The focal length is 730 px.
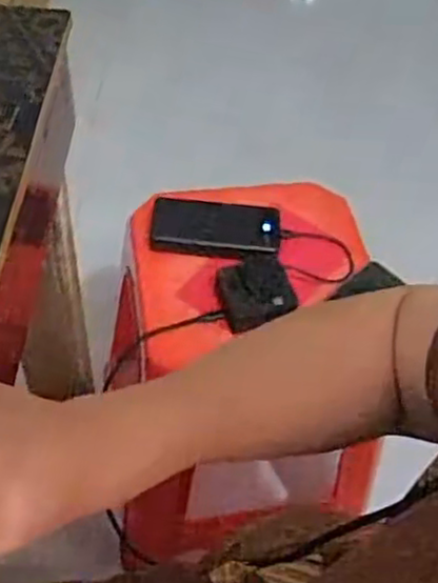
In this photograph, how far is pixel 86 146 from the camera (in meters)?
2.596

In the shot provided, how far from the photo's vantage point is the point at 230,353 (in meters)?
0.395

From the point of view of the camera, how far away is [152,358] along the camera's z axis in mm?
787

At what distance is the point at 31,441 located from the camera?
11.75 inches

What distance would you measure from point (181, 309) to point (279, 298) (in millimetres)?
114

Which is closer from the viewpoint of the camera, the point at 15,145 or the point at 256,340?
the point at 256,340

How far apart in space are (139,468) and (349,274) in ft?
2.005

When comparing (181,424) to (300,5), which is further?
(300,5)

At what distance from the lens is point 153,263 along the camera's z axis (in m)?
0.871

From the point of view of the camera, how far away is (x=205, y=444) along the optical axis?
0.351m

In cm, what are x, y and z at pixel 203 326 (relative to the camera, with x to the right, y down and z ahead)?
(-1.7, 3.9, 82.6)

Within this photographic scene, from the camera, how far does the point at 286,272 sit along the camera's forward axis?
857 millimetres

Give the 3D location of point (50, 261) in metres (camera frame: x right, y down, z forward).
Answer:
(-0.184, -0.033, 0.790)

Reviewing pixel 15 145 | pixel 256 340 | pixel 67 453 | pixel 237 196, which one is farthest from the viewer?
pixel 237 196

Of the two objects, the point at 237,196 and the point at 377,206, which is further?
the point at 377,206

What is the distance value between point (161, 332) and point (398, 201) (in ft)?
6.344

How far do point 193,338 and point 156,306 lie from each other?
0.198 ft

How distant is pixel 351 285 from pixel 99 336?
0.472 metres

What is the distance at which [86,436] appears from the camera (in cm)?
31.3

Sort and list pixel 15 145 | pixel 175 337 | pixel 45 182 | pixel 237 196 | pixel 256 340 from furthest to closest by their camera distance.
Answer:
1. pixel 237 196
2. pixel 175 337
3. pixel 45 182
4. pixel 15 145
5. pixel 256 340

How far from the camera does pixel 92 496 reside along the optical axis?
0.319 metres

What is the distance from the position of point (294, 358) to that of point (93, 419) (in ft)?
0.387

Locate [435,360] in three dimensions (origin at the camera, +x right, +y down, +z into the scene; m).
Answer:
(0.110, 0.035, 0.375)
